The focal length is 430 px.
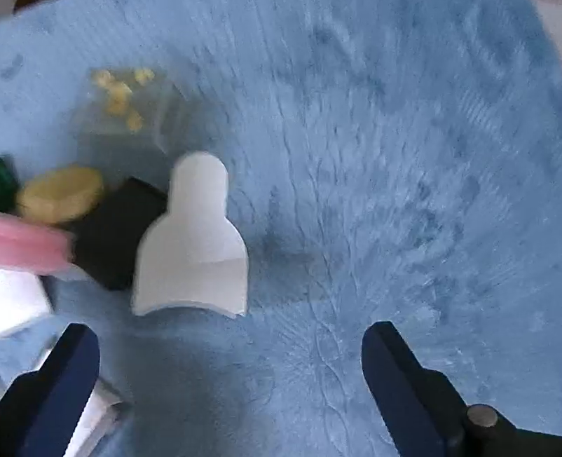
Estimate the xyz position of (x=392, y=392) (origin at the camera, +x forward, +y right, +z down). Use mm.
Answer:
(95, 27, 38)

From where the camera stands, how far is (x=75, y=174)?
0.765ft

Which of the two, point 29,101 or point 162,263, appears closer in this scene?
point 162,263

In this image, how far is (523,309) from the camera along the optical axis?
200mm

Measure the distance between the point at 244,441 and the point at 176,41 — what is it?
24.6cm

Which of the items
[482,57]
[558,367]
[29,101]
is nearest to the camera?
[558,367]

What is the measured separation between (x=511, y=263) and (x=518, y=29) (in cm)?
15.4

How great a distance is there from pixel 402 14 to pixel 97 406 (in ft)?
0.96

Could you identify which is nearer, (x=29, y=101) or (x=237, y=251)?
(x=237, y=251)

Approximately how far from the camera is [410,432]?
8.3cm

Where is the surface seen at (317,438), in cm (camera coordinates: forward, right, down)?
(20.0, 2.1, 10.6)

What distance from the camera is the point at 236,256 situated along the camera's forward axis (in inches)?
8.17

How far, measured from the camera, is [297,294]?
21.8cm

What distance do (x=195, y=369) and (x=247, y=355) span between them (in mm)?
29

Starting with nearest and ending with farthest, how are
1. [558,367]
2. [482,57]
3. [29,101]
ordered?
[558,367] → [482,57] → [29,101]

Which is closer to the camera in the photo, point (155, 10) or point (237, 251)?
point (237, 251)

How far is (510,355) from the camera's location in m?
0.20

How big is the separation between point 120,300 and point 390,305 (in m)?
0.15

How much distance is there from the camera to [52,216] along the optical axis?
0.22m

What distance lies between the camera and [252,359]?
0.700 ft

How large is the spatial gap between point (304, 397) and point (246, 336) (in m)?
0.04

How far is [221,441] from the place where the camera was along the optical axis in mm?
205

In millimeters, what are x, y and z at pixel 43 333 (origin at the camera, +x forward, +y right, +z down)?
(229, -142, 66)
